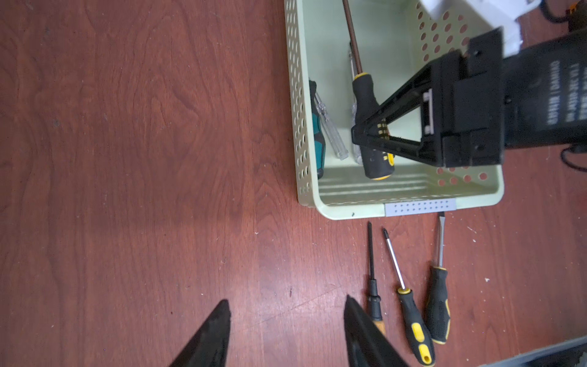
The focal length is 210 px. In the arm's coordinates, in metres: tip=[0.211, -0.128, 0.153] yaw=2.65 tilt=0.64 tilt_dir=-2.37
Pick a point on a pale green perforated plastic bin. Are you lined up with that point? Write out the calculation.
Pale green perforated plastic bin: pixel (350, 211)
Going straight down, the gripper lands at: (262, 251)
Offset right in the picture ≈ 0.064 m
Offset up in the picture ≈ 0.040 m
Picture right, in the arm's axes = (cos(yaw), sin(yaw)) = (cos(2.65), sin(2.65)) = (-0.882, 0.472)
Picture up, in the arm's axes = (-sin(yaw), cos(yaw)) = (-0.472, -0.882)
Move = offset right · picture right + offset up · picture up = 0.064 · (-0.882, 0.472) + 0.040 · (-0.472, -0.882) = (-0.075, -0.005) m
Goal = tip + move = (0.211, -0.128) + (-0.075, -0.005) = (0.136, -0.133) m
Distance to move = √((-0.075)² + (-0.005)²) = 0.075 m
Lined up (within 0.02 m)? 0.075 ≥ 0.02, so no
